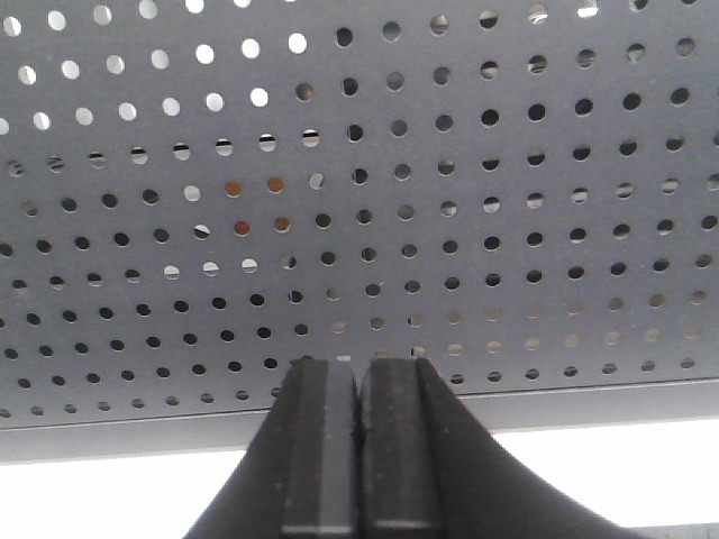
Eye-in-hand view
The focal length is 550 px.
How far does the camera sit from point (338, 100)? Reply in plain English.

Somewhere near 176 millimetres.

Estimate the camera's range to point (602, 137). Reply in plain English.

I'd say 188 millimetres.

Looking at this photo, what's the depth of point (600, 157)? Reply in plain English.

The camera is 195 millimetres from point (600, 157).

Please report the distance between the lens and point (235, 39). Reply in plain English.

182 millimetres or so.

